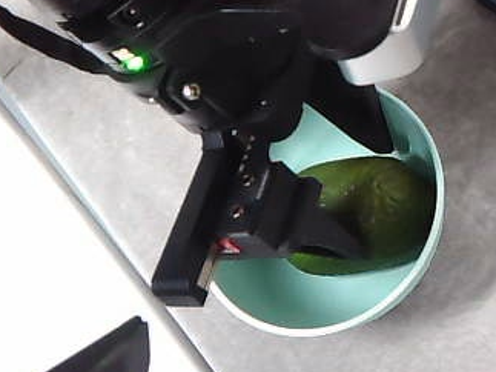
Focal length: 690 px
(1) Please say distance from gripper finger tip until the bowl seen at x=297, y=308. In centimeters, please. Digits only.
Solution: 20.3
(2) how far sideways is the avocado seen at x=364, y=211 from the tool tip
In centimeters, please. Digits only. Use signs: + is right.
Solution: +1.1
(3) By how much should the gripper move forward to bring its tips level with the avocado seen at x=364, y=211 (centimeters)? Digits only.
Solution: 16.8
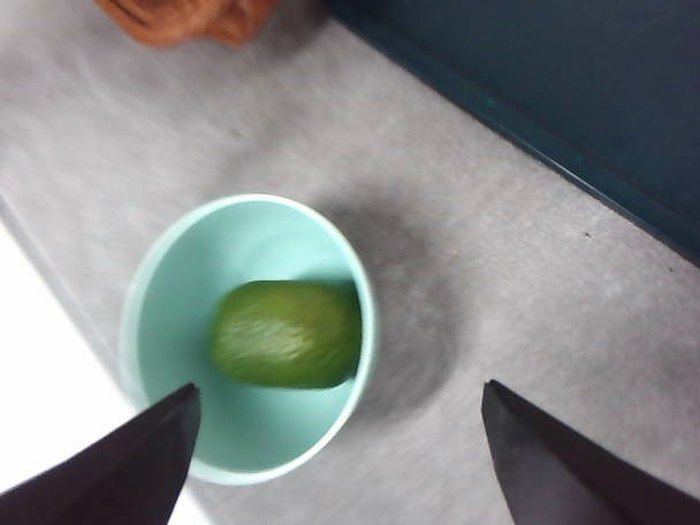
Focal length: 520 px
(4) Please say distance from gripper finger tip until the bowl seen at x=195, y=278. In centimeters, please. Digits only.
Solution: 15.4
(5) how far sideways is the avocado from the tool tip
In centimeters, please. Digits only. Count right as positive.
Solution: -2.4
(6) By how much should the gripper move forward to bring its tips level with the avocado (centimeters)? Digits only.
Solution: 9.2
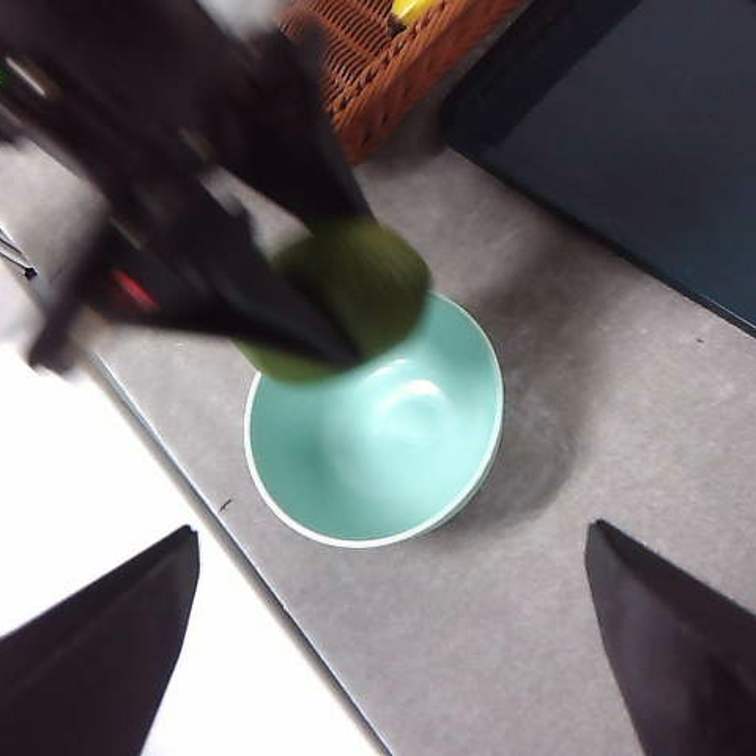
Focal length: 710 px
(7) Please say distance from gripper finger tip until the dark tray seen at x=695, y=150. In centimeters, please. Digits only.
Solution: 30.7
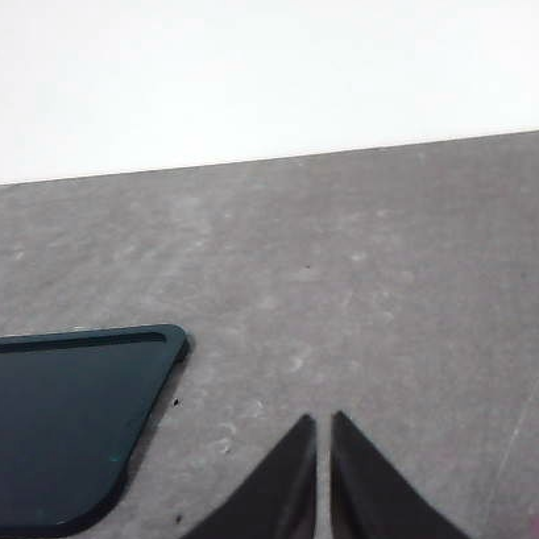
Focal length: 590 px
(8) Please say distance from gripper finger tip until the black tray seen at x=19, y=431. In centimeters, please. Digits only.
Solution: 27.6
